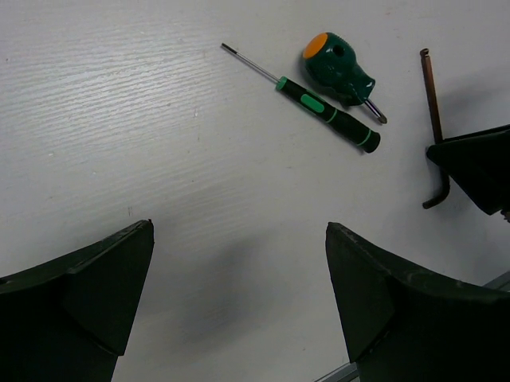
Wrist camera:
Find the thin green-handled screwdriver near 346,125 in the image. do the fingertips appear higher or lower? Lower.
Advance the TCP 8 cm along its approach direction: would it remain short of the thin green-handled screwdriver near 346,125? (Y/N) Y.
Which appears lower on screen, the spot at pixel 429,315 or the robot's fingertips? The spot at pixel 429,315.
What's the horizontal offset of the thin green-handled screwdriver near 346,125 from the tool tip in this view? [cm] 8.2 right
